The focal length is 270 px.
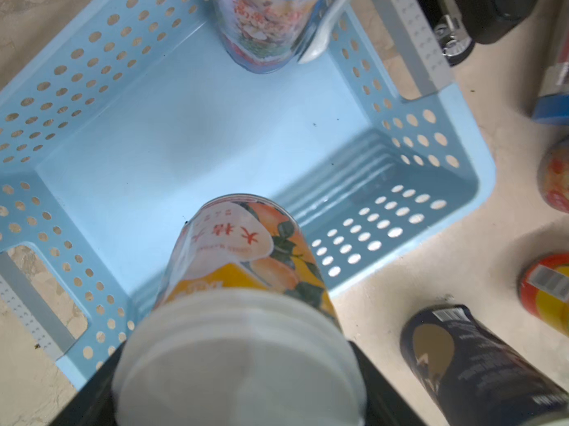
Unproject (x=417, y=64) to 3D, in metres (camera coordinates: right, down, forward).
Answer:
(0.071, -0.076, 0.159)

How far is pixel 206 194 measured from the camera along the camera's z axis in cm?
23.7

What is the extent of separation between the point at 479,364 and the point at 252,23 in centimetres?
25.0

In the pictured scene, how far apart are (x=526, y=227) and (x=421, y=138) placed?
155 mm

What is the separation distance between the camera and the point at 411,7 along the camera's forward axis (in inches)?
5.75

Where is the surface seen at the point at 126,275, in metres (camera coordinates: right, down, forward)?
(-0.152, 0.056, 0.246)

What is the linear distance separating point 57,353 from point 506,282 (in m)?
0.373

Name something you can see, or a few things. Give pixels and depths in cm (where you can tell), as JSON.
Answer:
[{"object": "blue basket", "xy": [455, 181], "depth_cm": 19.0}, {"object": "orange-label can", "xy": [242, 257]}]

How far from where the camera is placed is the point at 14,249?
231 millimetres

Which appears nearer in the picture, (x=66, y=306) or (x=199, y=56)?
(x=199, y=56)

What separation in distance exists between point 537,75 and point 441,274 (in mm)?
167

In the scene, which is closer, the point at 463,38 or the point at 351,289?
the point at 463,38

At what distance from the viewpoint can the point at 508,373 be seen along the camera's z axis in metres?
0.206

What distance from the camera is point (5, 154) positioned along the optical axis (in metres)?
0.171

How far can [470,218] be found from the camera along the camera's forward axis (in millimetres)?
268

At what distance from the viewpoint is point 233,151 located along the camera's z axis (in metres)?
0.231

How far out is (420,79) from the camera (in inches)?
6.45

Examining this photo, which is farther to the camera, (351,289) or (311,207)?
(351,289)
